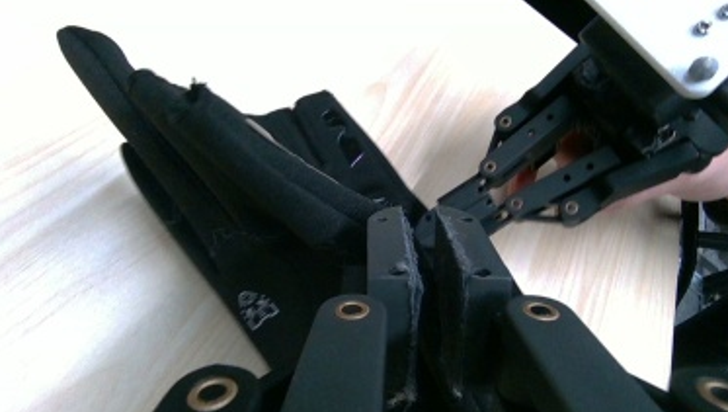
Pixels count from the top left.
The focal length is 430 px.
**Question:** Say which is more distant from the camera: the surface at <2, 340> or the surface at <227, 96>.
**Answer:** The surface at <227, 96>

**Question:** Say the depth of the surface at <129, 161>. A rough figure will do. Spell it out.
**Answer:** Seventeen centimetres

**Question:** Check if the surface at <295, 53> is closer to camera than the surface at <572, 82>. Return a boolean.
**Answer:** False

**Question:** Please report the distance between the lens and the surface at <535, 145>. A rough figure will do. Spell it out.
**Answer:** Nineteen centimetres

